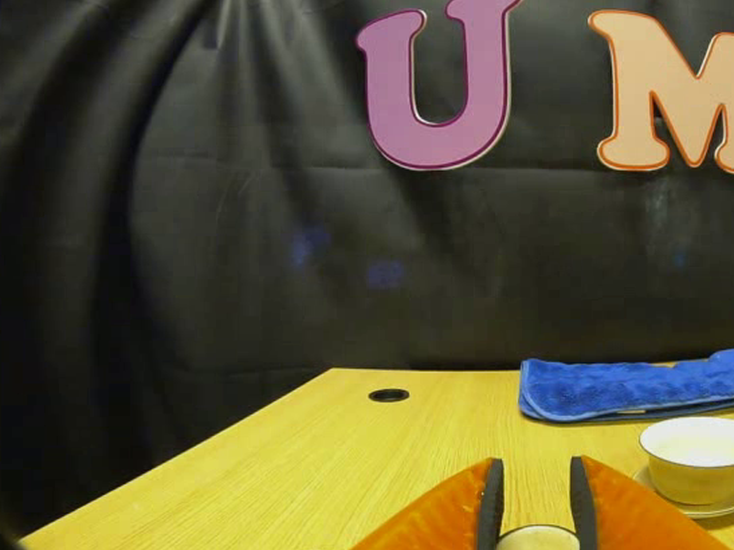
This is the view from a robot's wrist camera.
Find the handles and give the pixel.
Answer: No handles in view, so I can't say.
What's the distance from my viewpoint to the spot at pixel (275, 314), in millimeters?
Answer: 706 mm
